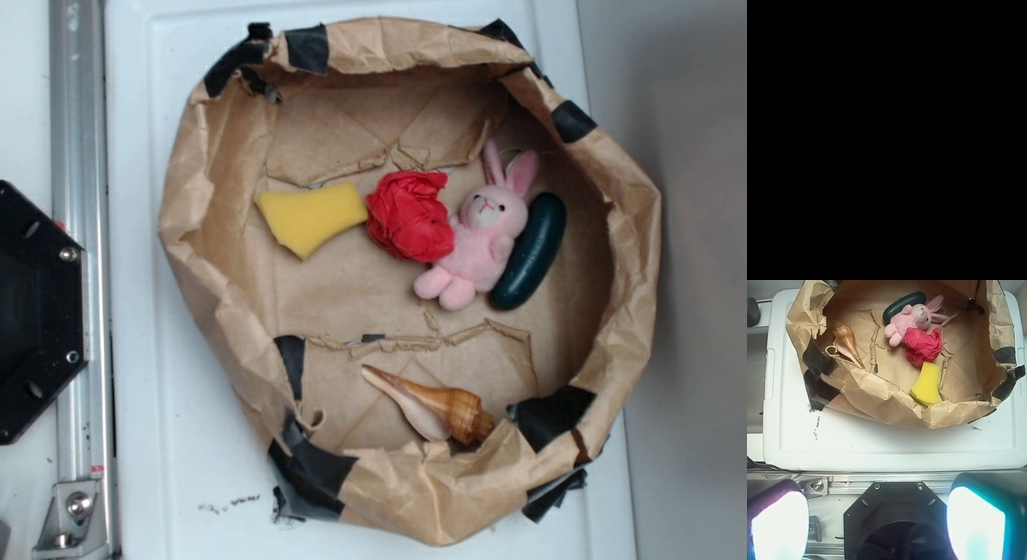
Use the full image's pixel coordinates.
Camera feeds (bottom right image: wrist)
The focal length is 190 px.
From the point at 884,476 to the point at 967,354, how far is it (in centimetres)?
22.6

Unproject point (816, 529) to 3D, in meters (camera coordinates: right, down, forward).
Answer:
(-0.100, 0.156, 0.259)

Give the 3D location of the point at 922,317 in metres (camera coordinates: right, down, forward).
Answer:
(0.051, -0.145, 0.273)

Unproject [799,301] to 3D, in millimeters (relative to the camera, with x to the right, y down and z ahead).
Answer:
(-94, -129, 195)

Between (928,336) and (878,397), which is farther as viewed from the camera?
(928,336)

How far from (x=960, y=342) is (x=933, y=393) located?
0.105 metres

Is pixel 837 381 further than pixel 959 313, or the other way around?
pixel 959 313

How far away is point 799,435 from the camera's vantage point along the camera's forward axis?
276 millimetres

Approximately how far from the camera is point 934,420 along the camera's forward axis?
7.57 inches

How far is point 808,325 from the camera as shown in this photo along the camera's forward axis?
7.67 inches

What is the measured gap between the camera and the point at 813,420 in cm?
28.0

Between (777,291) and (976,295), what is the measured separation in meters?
0.305

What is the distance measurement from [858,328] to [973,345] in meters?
0.182

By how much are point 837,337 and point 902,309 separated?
0.349 ft

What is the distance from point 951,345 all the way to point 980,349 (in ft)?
0.146

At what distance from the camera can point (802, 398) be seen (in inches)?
11.07

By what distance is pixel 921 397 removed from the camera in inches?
10.57

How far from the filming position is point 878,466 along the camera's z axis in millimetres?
279

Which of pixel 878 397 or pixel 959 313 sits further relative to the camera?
pixel 959 313

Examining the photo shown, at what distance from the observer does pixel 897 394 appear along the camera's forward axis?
0.184 meters

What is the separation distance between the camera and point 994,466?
0.290m
